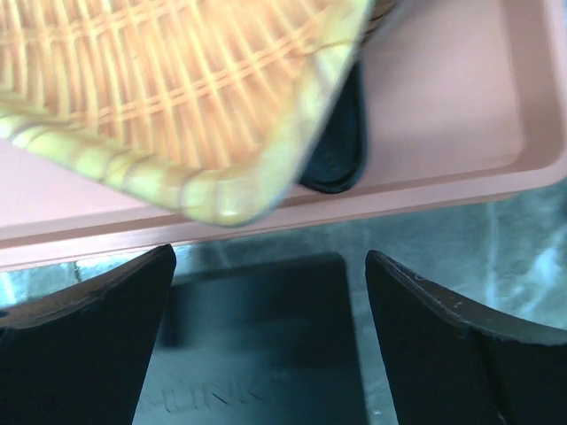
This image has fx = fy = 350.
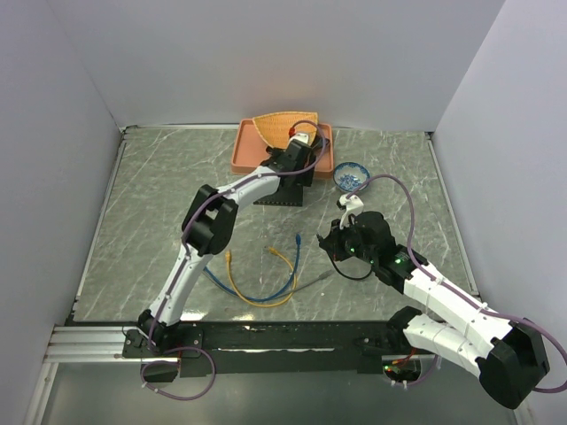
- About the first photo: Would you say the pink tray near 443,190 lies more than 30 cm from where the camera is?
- No
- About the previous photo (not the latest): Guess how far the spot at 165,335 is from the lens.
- Approx. 17.0 cm
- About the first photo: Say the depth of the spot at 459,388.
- Approx. 7.0 cm
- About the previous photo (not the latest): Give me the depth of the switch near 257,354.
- Approx. 16.8 cm
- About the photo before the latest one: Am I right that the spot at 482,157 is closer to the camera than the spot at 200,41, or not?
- No
